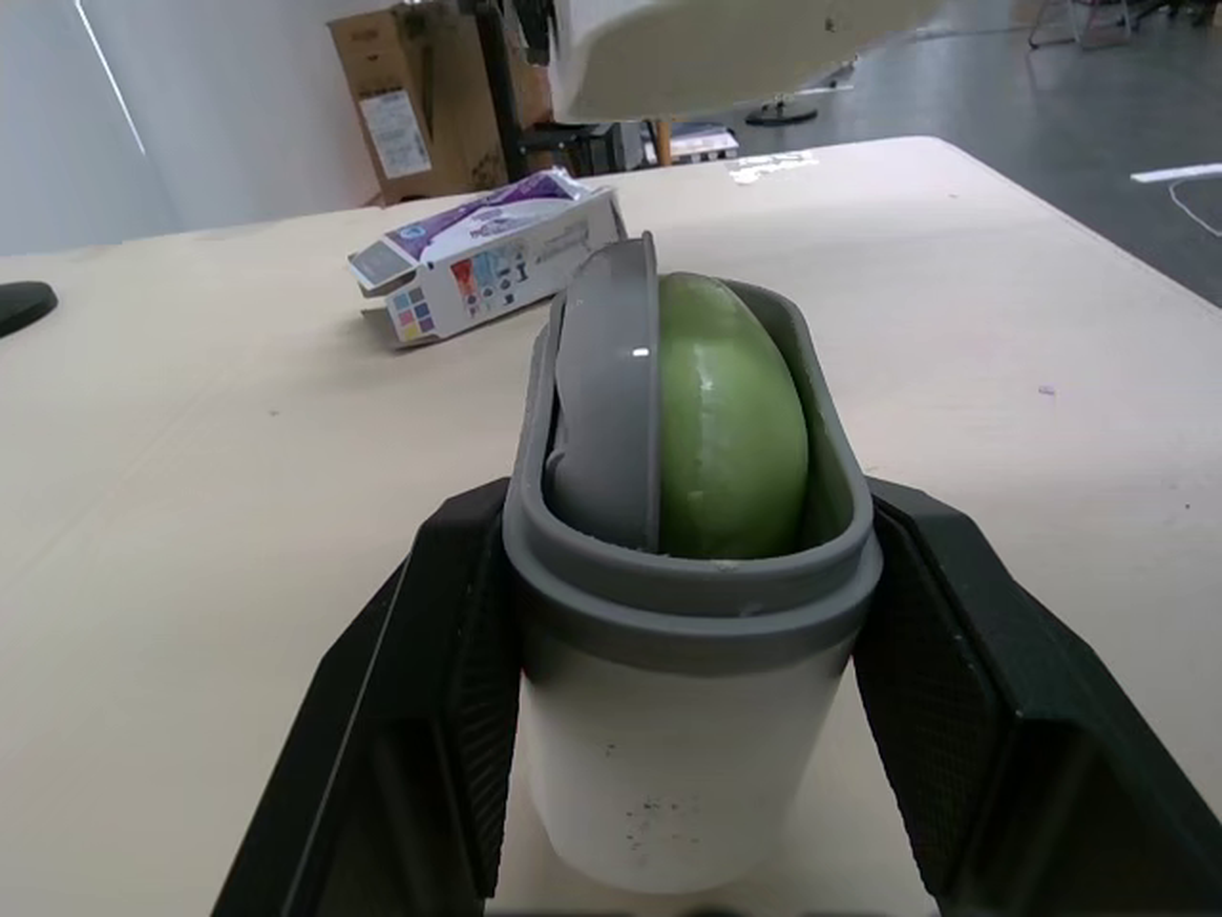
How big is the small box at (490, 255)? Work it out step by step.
Actual span ≈ 11.4 cm
Endpoints: (382, 299), (616, 206)
Span in pixels = √((616 - 382)² + (299 - 206)²) = 252 px
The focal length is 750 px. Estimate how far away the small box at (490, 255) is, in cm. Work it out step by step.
Depth = focal length × actual span / span in pixels = 750 × 11.4 / 252 = 33.9 cm
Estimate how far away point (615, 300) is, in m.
0.09
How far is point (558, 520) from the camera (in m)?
0.07
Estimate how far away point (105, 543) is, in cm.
23.6
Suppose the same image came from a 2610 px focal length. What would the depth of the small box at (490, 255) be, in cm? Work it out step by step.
Depth = focal length × actual span / span in pixels = 2610 × 11.4 / 252 = 118.1 cm
